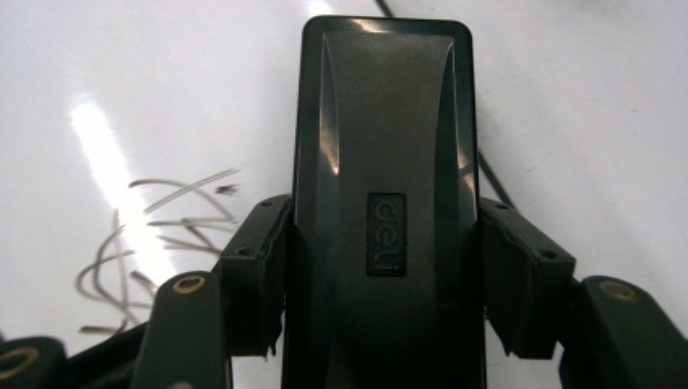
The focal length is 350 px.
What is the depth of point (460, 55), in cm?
8.6
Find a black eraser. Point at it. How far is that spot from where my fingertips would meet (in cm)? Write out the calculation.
Where the fingertips would meet: at (371, 214), depth ≈ 11.2 cm
Black eraser: at (387, 201), depth ≈ 7.9 cm
Forward = object depth - fingertip depth = 7.9 - 11.2 = -3.3 cm
Right of the fingertips ≈ 0.1 cm
Down from the fingertips ≈ -0.5 cm
Distance = √(forward² + right² + down²) = √((-3.3)² + 0.1² + (-0.5)²) = 3.3 cm
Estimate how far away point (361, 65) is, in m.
0.09
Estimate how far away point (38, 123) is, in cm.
11.7
